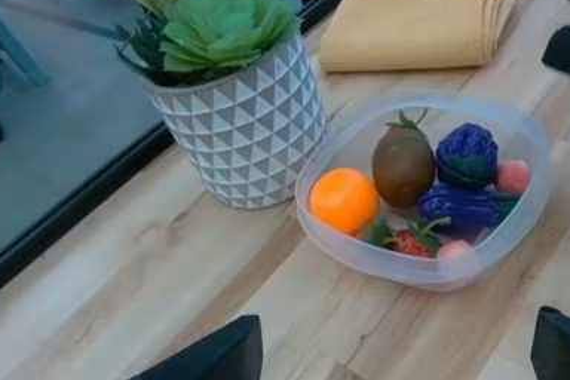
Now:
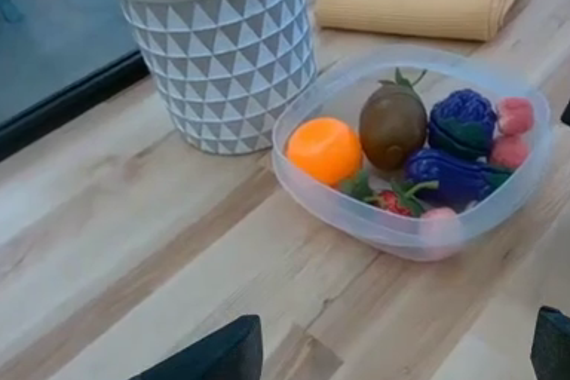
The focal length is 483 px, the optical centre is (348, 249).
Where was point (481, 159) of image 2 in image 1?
[489, 187]
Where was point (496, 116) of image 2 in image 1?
[497, 146]
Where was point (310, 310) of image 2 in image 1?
[349, 347]
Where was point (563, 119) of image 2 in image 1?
moved
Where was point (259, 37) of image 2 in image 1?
[272, 106]
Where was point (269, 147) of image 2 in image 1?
[293, 197]
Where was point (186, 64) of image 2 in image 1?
[211, 139]
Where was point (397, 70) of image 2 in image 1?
[400, 111]
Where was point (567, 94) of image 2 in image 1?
[566, 108]
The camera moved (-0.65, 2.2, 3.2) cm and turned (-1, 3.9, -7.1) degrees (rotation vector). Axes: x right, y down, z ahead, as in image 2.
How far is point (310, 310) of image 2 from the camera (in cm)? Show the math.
In image 1: (349, 347)
Lens distortion: small
With the camera's turn undone = (349, 347) rotated by (1, -3.9, 7.1) degrees = (305, 336)
Parallax in y = 336 − 310 = 26 px
Pixels from centre = 336 − 249 = 87 px
Depth = (focal length × move down − pixels from centre × move ahead) / parallax = (483 × 2.2 − 87 × 3.2) / 26 = (1062.6 − 278.4) / 26 = 784.2 / 26 = 30.2 cm
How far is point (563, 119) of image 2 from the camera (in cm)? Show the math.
In image 1: it moved, so can't triangulate
Estimated depth ≈ 26.5 cm
